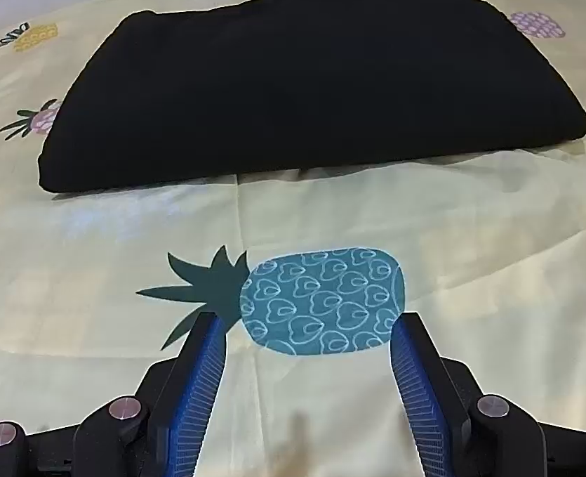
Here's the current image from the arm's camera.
* **measured depth of the spot at (97, 138):** 36.9 cm
* **nearest to cam (the spot at (12, 116)|the spot at (181, 144)):** The spot at (181, 144)
* **lens-to-spot at (104, 423) distance:** 7.2 cm
* **farther from lens, the spot at (529, 429) or the spot at (18, 246):** The spot at (18, 246)
